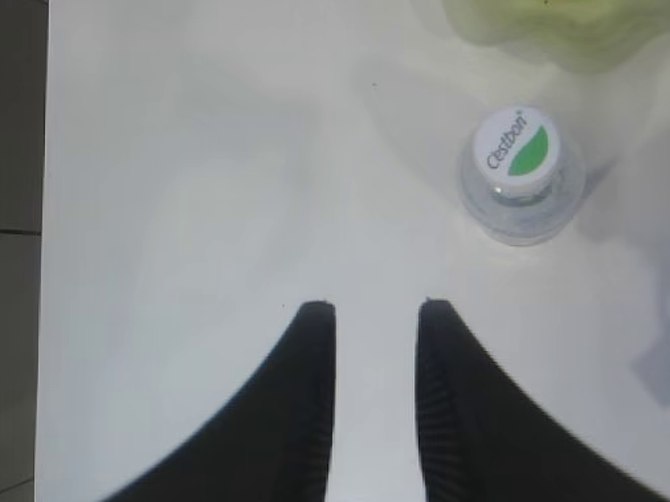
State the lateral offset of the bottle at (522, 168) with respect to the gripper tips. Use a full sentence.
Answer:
The left/right gap between the gripper fingers and the bottle at (522, 168) measures 2.2 inches to the right.
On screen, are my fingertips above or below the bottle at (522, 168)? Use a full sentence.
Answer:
In the picture, the fingertips are below the bottle at (522, 168).
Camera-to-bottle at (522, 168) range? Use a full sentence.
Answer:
As far as I can tell, the bottle at (522, 168) is 9.4 inches from the camera.
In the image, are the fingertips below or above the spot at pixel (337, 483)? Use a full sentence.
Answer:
In the image, the fingertips are above the spot at pixel (337, 483).
